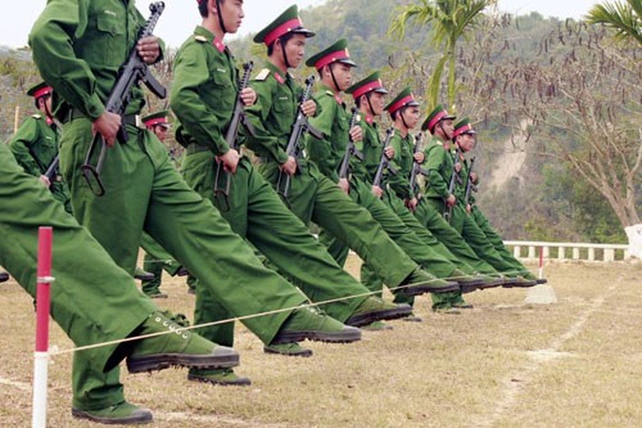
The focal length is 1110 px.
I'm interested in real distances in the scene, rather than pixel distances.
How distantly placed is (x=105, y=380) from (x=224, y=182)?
1514mm

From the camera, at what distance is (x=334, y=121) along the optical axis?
834cm

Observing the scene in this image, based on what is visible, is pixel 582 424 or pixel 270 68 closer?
pixel 582 424

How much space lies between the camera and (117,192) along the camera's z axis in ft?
15.9

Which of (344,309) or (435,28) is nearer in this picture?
(344,309)

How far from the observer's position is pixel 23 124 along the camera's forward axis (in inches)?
410

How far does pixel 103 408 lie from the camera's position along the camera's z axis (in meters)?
4.63

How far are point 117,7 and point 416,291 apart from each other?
12.3 feet

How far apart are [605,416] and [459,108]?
942 inches

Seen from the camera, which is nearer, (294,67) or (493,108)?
(294,67)

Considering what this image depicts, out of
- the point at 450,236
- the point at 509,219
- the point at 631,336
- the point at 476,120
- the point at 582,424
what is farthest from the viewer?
the point at 509,219

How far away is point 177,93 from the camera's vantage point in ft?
18.3

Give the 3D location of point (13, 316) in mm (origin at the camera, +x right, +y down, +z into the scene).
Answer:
(-2439, 816, 8805)

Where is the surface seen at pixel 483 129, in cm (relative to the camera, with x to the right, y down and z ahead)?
(592, -307, 4041)

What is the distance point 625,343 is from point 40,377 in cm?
594

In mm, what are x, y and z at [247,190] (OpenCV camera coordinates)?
(-388, -126, 5887)

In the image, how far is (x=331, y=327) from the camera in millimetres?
5273

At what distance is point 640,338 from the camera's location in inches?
339

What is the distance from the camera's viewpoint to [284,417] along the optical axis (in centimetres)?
499

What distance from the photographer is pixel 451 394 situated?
5711 mm

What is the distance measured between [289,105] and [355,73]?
4137 cm

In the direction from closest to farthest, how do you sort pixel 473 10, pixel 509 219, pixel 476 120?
pixel 473 10 < pixel 476 120 < pixel 509 219

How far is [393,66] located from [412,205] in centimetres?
1787
